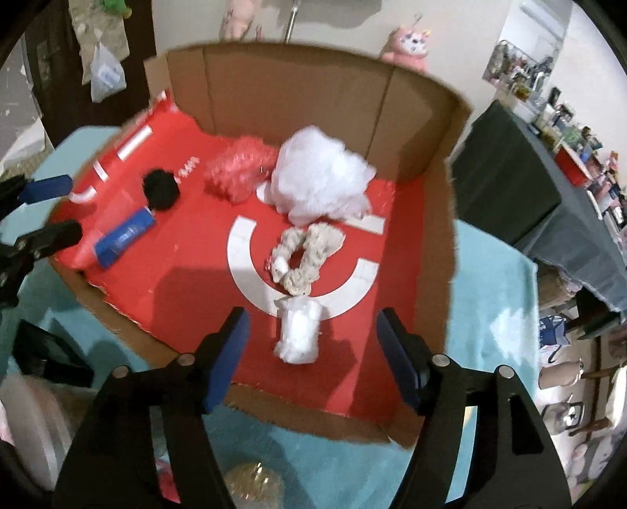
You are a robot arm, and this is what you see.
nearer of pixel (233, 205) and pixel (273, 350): pixel (273, 350)
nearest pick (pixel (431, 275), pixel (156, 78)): pixel (431, 275)
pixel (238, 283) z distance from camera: 188 millimeters
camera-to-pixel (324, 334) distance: 175 millimeters
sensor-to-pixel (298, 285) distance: 166 millimeters
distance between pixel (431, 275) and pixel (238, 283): 147 millimeters
